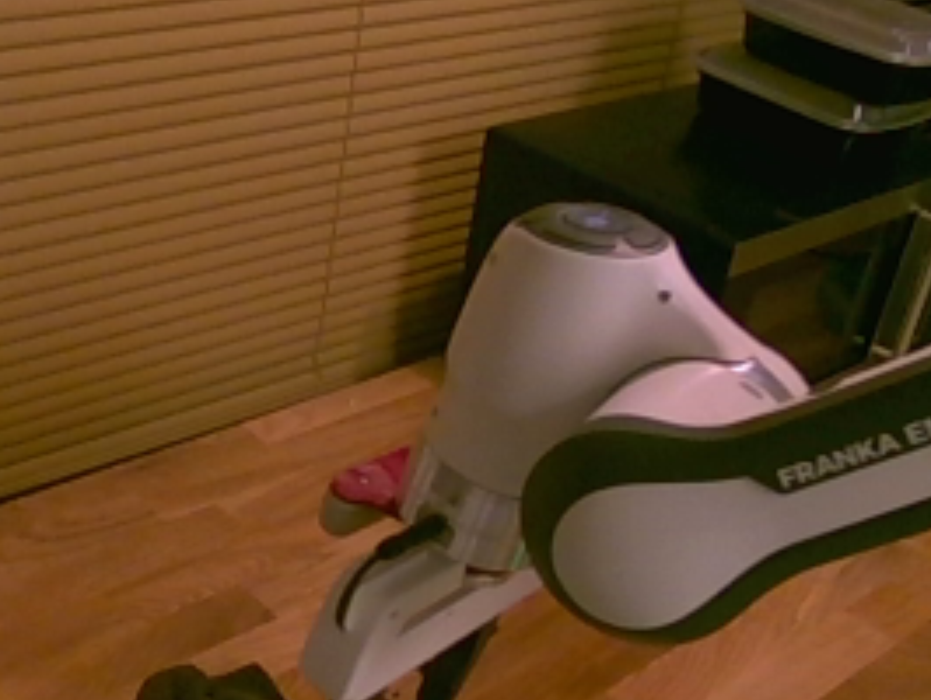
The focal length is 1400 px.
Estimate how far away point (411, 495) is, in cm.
71.3
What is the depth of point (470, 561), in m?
0.702
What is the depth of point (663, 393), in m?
0.601
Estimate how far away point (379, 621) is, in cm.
67.9
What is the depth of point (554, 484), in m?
0.578
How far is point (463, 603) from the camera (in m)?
0.746
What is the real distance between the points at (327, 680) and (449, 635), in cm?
8.7
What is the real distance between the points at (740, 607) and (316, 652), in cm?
22.4
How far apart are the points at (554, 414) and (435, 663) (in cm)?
24.4
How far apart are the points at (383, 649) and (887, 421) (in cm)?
27.4
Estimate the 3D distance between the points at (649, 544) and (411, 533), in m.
0.159
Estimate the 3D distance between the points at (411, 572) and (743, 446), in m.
0.202
